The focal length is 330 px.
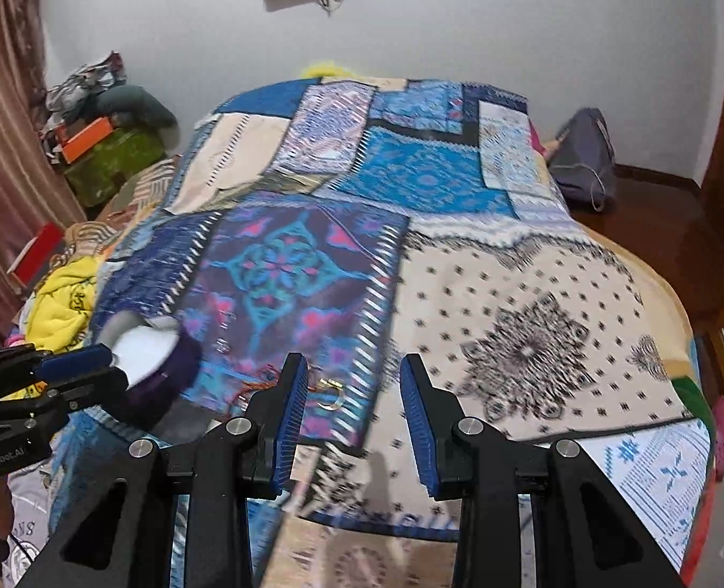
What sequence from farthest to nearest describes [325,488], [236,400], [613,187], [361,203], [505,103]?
[613,187] > [505,103] > [361,203] > [236,400] > [325,488]

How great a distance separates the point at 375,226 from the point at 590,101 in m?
1.489

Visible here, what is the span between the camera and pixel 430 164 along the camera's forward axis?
0.545m

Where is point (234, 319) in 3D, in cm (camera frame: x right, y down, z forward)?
(-11.1, 2.3, 27.4)

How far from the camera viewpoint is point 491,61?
1.035 m

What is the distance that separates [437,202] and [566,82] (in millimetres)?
1243

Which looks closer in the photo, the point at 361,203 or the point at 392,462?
the point at 392,462

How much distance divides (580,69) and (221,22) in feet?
5.254

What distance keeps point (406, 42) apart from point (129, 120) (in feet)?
4.515

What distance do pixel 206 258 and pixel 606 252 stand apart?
408 millimetres

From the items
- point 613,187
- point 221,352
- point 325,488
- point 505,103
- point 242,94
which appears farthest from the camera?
point 613,187

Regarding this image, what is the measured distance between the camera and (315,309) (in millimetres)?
264

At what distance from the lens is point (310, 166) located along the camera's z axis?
21.63 inches

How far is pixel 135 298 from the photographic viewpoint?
302 mm

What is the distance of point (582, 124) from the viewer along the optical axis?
1034mm

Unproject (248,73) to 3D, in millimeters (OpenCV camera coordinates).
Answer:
(-517, -1021, 1210)

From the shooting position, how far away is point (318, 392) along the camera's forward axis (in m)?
0.233

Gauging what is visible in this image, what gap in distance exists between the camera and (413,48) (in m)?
1.064

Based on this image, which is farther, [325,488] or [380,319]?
[380,319]

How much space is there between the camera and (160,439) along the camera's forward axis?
0.656 ft

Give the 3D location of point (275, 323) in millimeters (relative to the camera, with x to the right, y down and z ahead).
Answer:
(-71, 24, 264)

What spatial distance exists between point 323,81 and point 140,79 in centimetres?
136.9

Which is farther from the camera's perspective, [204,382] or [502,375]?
[204,382]
